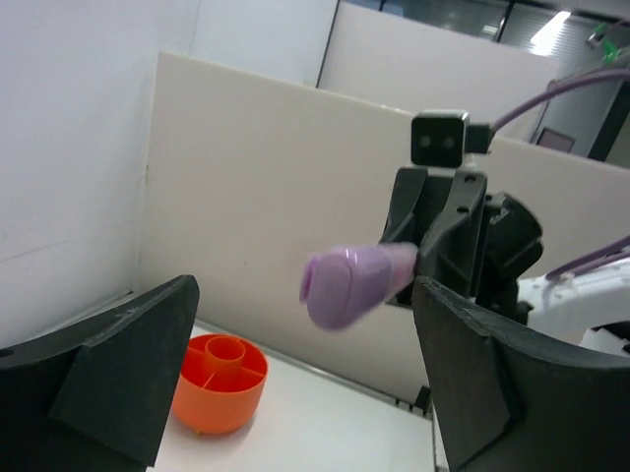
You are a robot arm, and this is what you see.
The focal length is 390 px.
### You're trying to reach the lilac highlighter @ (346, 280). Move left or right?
Right.

